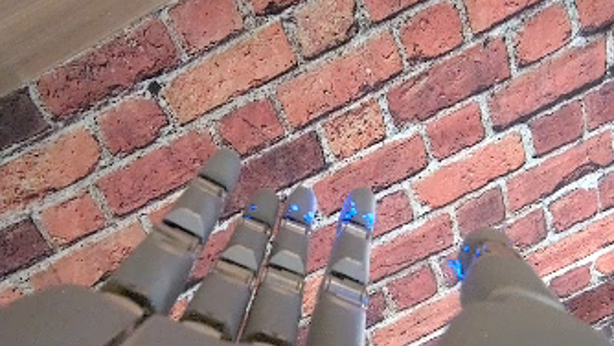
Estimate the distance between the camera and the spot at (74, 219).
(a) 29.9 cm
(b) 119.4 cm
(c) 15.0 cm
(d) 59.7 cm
d
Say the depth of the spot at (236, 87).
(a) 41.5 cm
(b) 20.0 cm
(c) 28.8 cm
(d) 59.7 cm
d
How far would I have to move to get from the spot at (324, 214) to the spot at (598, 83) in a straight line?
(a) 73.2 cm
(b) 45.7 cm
b
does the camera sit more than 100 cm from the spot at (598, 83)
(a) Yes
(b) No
b
